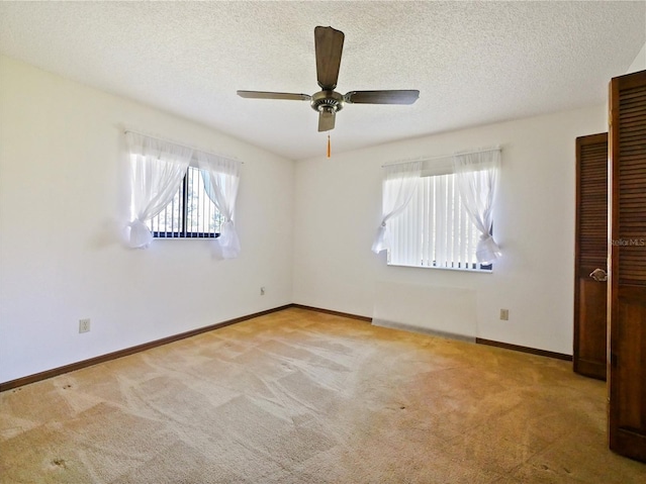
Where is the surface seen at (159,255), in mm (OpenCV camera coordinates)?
(-1804, 144, 3276)

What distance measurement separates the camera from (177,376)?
255 centimetres

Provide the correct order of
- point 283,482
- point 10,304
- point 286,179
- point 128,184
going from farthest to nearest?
point 286,179, point 128,184, point 10,304, point 283,482

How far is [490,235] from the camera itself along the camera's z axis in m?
3.38

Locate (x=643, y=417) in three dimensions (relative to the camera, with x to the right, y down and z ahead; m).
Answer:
(1.73, 0.95, 1.61)

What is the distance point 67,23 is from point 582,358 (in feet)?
15.5

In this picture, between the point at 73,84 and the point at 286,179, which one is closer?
the point at 73,84

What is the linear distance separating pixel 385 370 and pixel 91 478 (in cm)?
214

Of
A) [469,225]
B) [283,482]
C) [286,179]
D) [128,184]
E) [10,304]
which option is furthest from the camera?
[286,179]

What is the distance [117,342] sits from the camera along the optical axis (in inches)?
115

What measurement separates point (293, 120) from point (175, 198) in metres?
1.63

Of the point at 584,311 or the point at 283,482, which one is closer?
the point at 283,482

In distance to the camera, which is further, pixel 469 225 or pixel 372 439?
pixel 469 225

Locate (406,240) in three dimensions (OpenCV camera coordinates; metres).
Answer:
(1.14, -0.01, 4.06)

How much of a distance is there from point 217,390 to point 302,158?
3753mm

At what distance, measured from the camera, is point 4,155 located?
2.27 m

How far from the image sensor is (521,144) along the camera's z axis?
3.30 metres

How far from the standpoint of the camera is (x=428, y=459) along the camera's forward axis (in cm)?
163

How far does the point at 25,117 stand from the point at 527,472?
4.15 m

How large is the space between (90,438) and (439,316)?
3.51 meters

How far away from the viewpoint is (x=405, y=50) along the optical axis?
2.11m

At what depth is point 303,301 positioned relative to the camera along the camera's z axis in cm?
509

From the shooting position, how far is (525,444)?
175 cm
